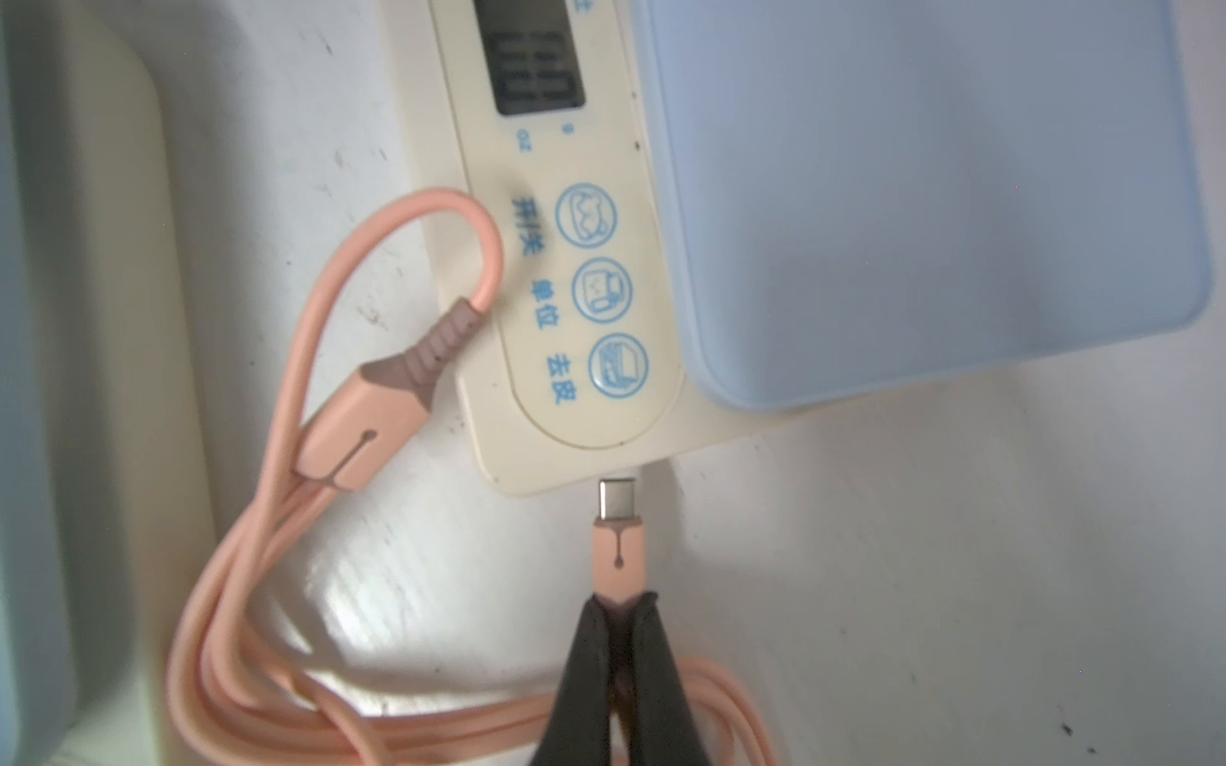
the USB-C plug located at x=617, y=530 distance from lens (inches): 3.3
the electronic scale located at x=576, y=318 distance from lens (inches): 3.6
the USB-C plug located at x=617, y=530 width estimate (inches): 0.4
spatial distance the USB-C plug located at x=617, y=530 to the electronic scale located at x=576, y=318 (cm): 4.2
